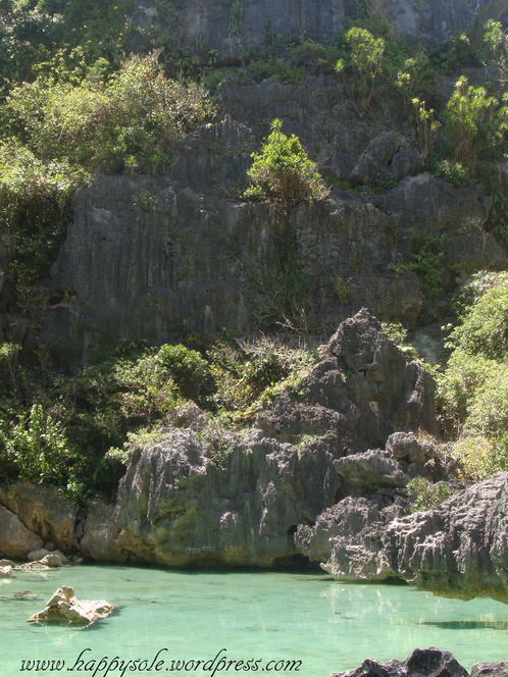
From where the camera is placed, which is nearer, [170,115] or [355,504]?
[355,504]

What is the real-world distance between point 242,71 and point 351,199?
20.7 ft

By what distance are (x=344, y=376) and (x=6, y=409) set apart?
280 inches

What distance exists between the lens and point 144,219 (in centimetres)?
1983

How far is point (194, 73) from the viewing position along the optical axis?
25.1m

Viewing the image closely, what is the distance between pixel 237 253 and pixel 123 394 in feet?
17.1

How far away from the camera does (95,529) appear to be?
15283 mm

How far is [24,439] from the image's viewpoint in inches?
614

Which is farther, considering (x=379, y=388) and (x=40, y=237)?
(x=40, y=237)

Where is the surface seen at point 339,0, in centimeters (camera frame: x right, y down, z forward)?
(279, -1115, 2679)

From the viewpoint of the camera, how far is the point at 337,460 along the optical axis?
13.9 m

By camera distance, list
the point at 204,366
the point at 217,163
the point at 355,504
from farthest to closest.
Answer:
the point at 217,163
the point at 204,366
the point at 355,504

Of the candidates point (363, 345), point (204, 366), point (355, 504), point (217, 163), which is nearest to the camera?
point (355, 504)

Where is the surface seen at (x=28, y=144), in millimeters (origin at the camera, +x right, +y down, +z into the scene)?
(-6294, -5415, 22093)

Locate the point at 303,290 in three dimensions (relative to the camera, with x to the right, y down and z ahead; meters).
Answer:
(1.21, -1.20, 20.10)

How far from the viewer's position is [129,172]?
20.9 m

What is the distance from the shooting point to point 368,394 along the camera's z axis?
50.1ft

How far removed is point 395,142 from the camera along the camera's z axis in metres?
22.3

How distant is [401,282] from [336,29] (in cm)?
1065

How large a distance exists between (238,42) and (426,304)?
37.6 feet

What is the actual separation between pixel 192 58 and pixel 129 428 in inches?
541

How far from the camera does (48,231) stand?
1996 cm

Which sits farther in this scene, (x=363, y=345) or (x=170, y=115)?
(x=170, y=115)
